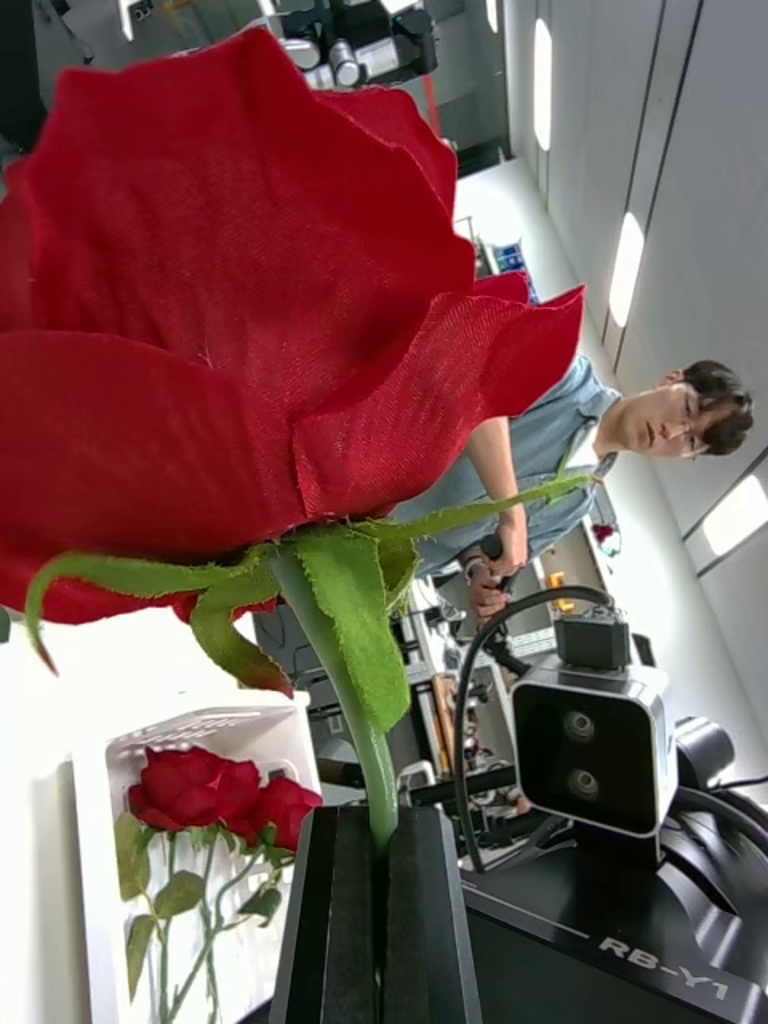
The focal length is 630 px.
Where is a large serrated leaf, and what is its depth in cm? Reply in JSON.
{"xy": [128, 840], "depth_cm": 50.0}
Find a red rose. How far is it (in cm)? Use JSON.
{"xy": [168, 791], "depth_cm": 52.4}
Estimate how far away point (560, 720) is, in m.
0.17
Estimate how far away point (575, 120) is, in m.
4.96
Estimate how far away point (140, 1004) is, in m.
0.48
